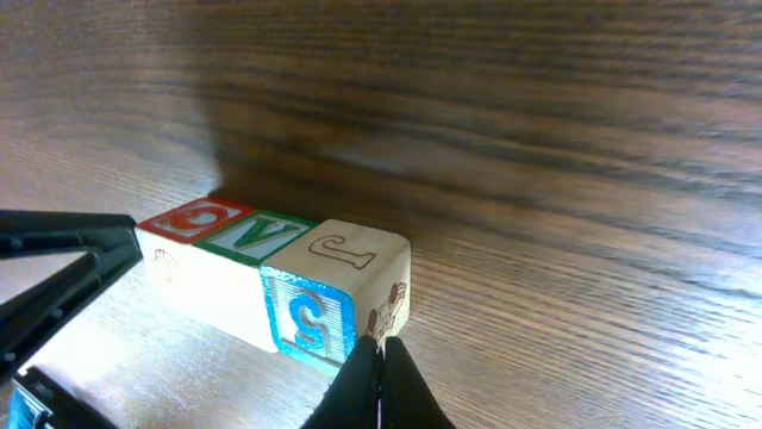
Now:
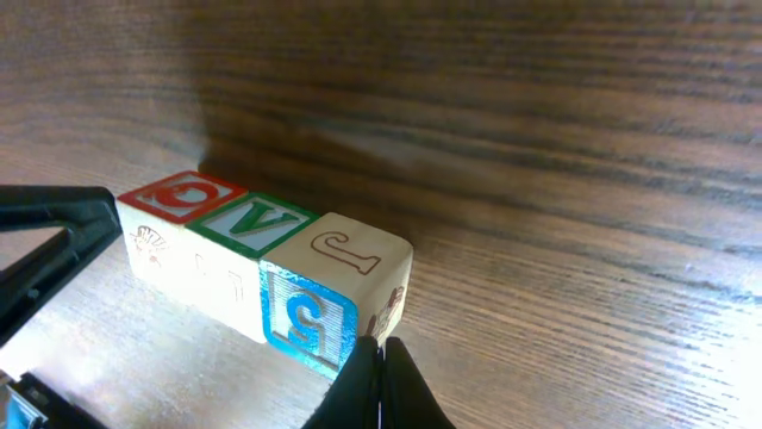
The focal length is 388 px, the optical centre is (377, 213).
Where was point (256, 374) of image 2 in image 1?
[266, 374]
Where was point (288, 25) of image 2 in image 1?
[312, 22]
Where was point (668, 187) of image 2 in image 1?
[705, 192]
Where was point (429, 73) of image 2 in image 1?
[456, 72]
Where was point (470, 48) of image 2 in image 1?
[501, 47]
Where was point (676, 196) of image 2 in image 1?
[713, 201]
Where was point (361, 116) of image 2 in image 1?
[384, 115]
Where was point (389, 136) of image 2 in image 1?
[413, 136]
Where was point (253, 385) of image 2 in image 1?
[262, 384]
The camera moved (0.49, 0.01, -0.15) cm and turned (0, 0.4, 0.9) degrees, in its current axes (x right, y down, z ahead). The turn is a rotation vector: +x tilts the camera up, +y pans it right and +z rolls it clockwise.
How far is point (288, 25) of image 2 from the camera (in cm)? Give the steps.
Same point in image 1: (312, 22)
Lens distortion: small
Without the rotation = (312, 22) rotated by (0, -0.4, -0.9) degrees = (306, 23)
Shift in x = 306 − 288 = 18 px
Pixels from centre = 306 − 377 = -71 px
Depth = (focal length × move right − pixels from centre × move ahead) / shift = (388 × 0.49 − (-71) × (-0.15)) / 18 = (190.12 − 10.65) / 18 = 179.47 / 18 = 10.0 cm
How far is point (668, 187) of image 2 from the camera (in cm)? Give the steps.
Same point in image 1: (705, 192)
Lens distortion: small
Without the rotation = (705, 192) rotated by (0, -0.4, -0.9) degrees = (700, 187)
Shift in x = 700 − 668 = 32 px
Pixels from centre = 700 − 377 = 323 px
Depth = (focal length × move right − pixels from centre × move ahead) / shift = (388 × 0.49 − 323 × (-0.15)) / 32 = (190.12 − (-48.45)) / 32 = 238.57 / 32 = 7.5 cm
